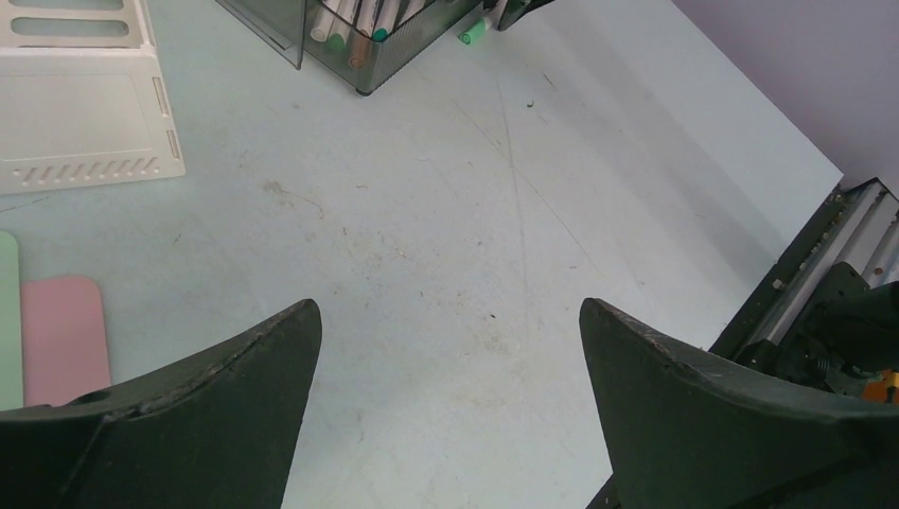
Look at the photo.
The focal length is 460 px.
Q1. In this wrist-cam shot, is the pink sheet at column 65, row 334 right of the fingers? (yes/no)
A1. No.

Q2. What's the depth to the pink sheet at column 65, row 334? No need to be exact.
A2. Approx. 21 cm.

